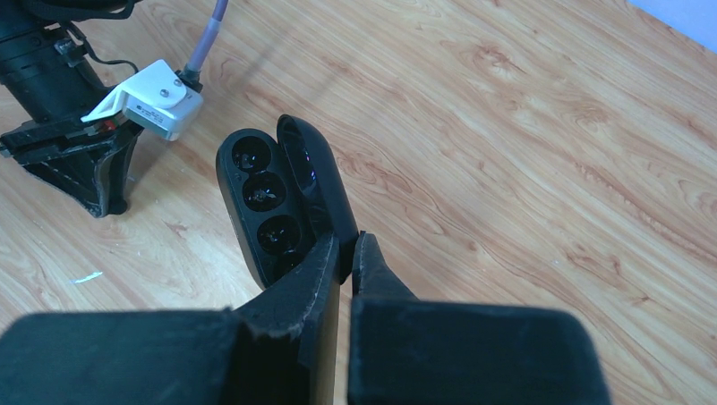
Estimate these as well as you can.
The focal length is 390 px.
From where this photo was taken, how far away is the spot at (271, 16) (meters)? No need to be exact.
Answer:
0.43 meters
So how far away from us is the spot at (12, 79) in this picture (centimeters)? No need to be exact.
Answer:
27 centimeters
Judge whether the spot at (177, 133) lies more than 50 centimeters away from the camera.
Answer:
no
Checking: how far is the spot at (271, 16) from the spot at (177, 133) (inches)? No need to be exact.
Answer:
8 inches
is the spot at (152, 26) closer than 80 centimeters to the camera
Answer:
yes
